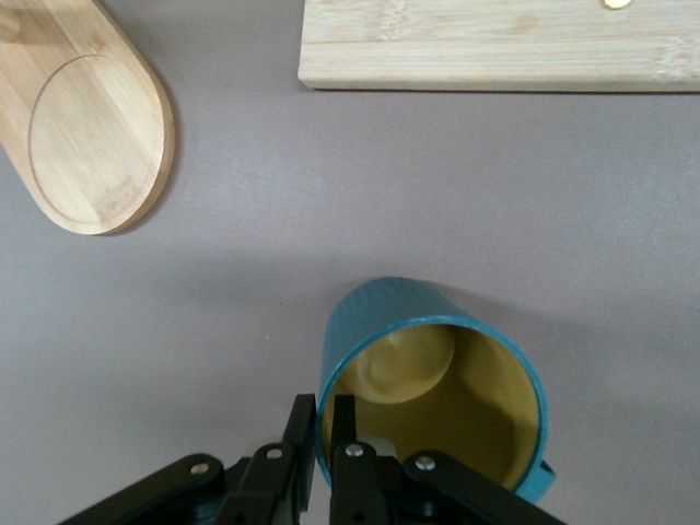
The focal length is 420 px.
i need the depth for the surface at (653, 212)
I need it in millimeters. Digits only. 214
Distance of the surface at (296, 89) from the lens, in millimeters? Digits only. 266
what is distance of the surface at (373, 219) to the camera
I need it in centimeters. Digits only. 25.6
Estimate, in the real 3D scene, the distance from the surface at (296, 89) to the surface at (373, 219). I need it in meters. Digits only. 0.096
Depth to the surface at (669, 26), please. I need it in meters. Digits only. 0.195
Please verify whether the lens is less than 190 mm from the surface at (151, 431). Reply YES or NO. NO
